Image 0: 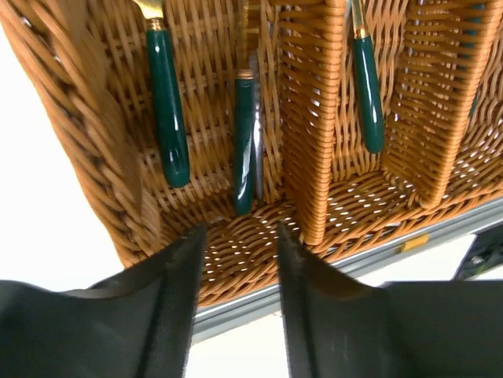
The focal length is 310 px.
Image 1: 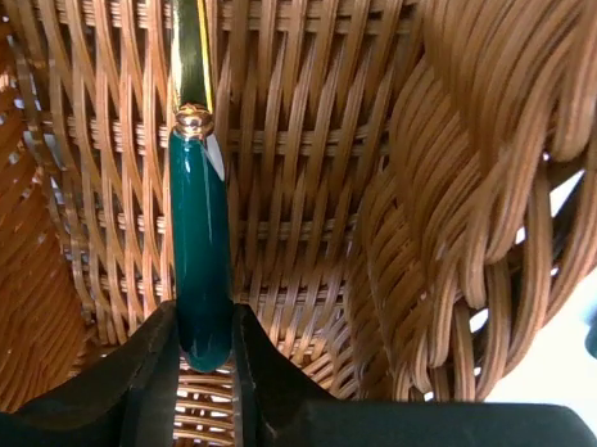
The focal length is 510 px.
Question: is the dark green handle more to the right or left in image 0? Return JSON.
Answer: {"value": "left"}

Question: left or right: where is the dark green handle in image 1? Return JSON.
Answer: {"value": "left"}

